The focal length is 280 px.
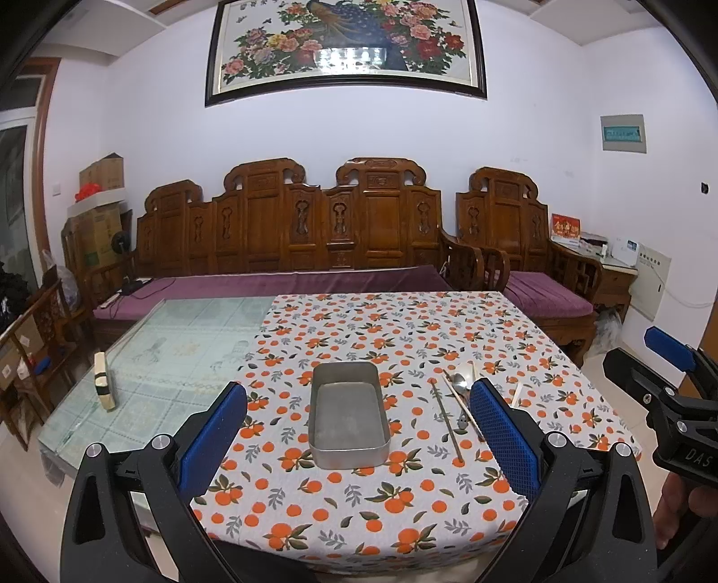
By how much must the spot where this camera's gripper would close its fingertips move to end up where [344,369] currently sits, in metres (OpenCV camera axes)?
(-0.027, 0.092, 0.406)

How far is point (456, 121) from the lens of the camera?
4.403 ft

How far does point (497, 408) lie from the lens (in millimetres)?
89

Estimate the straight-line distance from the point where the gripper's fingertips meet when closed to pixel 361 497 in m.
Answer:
0.305

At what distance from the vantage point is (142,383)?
0.505 metres

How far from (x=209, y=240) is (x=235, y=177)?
1.404 feet

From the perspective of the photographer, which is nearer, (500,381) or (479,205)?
(500,381)

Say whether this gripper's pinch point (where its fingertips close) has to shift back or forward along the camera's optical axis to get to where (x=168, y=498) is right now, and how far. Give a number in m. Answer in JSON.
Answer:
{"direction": "back", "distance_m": 0.087}

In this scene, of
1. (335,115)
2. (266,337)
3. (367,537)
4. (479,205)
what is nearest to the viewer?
(367,537)

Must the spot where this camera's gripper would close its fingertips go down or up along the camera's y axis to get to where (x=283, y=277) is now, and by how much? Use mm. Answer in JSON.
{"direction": "up", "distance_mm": 186}

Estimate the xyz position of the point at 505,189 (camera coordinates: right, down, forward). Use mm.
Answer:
(934, -733, 1466)

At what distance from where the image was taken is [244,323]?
30.87 inches

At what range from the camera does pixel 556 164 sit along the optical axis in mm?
1387

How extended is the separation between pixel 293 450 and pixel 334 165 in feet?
4.933

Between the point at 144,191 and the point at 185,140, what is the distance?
502 millimetres

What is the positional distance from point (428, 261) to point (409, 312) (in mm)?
821

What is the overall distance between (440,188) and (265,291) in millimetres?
1170

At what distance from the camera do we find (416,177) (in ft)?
4.809

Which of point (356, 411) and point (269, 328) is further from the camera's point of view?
point (269, 328)

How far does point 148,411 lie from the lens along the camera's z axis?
1.421 feet

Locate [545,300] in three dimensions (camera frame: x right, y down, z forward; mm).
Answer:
(881, -21, 1091)

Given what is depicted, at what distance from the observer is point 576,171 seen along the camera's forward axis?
138.5cm

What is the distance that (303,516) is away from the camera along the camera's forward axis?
0.951 feet

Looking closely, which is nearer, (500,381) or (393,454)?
(393,454)

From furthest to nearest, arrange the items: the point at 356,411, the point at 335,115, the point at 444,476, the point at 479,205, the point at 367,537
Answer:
the point at 479,205 → the point at 335,115 → the point at 356,411 → the point at 444,476 → the point at 367,537

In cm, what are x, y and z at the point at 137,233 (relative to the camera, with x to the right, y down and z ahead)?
(-162.8, -52.4, 149.6)

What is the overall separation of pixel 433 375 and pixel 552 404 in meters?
0.280
